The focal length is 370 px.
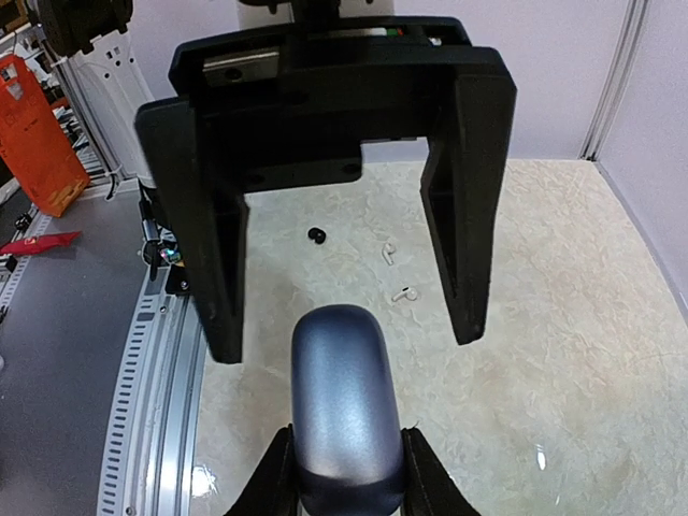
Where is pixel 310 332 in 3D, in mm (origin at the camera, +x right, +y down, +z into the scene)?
(-9, 20, 94)

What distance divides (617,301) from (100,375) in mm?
738

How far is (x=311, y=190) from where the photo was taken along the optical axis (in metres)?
0.604

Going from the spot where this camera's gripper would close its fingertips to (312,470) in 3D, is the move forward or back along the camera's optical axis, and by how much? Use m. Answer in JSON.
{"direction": "back", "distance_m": 0.021}

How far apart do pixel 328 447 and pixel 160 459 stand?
39.1 centimetres

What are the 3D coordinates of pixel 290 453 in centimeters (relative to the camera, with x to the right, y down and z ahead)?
(-1.4, 4.9, 8.2)

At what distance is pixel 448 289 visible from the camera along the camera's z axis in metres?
0.113

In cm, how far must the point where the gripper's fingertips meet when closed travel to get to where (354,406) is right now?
2.3

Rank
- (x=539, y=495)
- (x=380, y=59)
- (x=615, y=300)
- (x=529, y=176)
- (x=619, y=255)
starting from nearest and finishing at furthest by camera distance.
1. (x=380, y=59)
2. (x=539, y=495)
3. (x=615, y=300)
4. (x=619, y=255)
5. (x=529, y=176)

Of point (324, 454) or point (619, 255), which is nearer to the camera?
point (324, 454)

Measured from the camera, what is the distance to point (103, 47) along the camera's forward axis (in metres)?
0.284

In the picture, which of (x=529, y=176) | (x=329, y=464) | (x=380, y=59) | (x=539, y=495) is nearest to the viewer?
(x=329, y=464)

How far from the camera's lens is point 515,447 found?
0.332m

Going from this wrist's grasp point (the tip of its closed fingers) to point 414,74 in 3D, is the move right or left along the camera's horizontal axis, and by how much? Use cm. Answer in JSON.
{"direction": "right", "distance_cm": 1.9}

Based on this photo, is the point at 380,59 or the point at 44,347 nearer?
the point at 380,59

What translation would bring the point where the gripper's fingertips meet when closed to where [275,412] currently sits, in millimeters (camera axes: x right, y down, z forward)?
(-79, 121, 286)

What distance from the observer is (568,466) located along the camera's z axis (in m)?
0.308

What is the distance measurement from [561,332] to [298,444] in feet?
1.458

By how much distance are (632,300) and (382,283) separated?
38.3 centimetres

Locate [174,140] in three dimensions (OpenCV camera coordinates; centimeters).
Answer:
(-4.8, -3.3, 9.2)

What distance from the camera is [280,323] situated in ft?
1.481

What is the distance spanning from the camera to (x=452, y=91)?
9.4 centimetres

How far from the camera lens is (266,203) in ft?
1.941

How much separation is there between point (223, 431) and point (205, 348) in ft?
0.365

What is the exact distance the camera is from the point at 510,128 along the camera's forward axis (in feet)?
0.306

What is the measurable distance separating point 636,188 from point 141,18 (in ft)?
3.035

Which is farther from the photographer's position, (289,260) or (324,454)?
(289,260)
